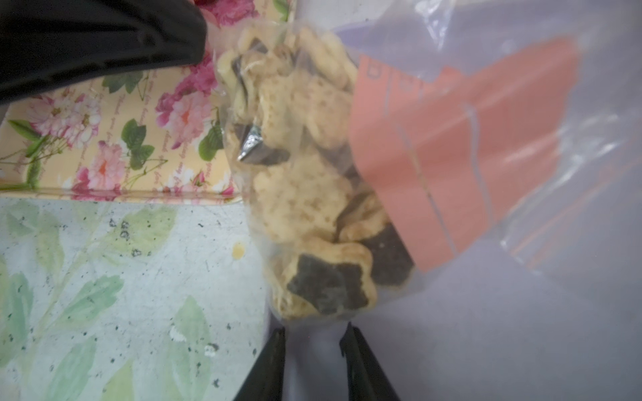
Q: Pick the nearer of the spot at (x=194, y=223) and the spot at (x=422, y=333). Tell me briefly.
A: The spot at (x=422, y=333), I think.
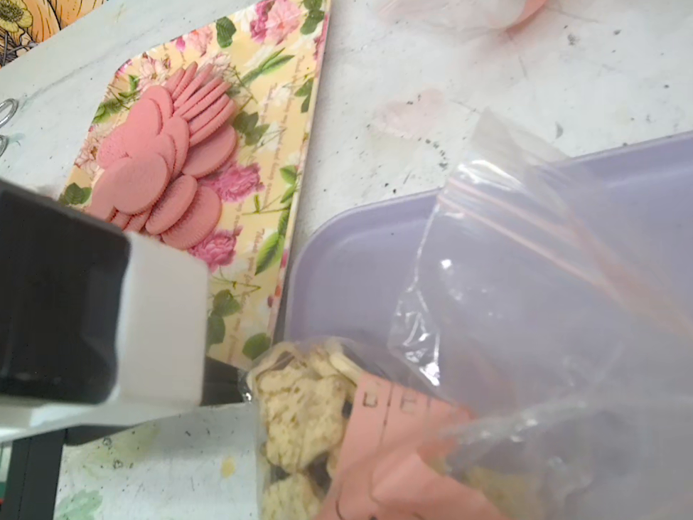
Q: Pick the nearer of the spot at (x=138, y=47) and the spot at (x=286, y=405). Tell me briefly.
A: The spot at (x=286, y=405), I think.
